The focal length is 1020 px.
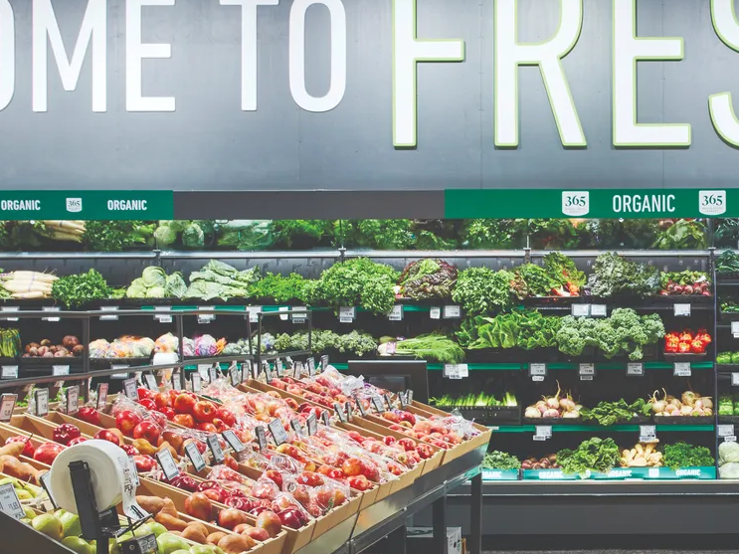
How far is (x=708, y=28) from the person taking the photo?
692cm

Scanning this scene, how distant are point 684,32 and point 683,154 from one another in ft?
2.67

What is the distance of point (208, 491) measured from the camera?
3.36 metres

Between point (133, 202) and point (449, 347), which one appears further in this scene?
point (449, 347)

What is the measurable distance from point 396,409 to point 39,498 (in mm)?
3245

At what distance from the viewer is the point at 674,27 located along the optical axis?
690cm

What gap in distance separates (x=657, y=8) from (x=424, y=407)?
3127 mm

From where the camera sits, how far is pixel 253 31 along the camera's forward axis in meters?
6.73

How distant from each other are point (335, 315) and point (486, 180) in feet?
5.78

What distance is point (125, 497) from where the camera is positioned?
94.6 inches

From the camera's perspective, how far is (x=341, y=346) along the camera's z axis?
24.9 feet

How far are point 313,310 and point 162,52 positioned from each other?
2234 mm

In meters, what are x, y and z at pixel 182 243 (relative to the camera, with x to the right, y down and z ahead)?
(-1.47, -0.27, 7.90)

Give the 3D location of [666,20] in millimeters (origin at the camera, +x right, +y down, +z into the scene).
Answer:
(1970, -1707, 6905)

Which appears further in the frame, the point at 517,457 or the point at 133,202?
the point at 517,457

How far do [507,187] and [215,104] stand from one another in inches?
79.6

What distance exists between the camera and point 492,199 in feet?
21.5

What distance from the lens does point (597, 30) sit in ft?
22.5

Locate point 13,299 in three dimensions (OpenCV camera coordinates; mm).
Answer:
(-2681, 174, 7489)

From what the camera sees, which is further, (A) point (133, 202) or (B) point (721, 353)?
(B) point (721, 353)

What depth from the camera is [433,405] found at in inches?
303
